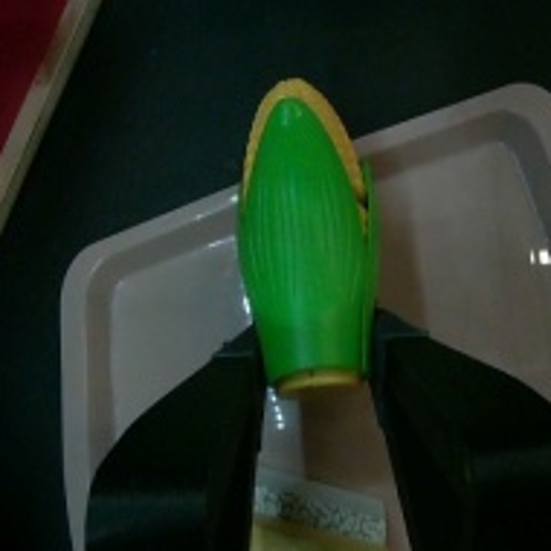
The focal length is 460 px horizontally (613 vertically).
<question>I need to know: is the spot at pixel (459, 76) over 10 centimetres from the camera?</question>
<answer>yes</answer>
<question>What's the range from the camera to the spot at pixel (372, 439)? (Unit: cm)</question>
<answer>18.5 centimetres</answer>
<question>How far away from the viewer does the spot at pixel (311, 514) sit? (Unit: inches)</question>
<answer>6.2 inches</answer>
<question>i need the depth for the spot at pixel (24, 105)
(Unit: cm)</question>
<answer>23.2 centimetres</answer>
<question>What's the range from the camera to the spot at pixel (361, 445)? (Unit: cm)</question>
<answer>18.6 centimetres</answer>
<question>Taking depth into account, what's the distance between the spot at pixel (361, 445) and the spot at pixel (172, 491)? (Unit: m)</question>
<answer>0.127 metres</answer>
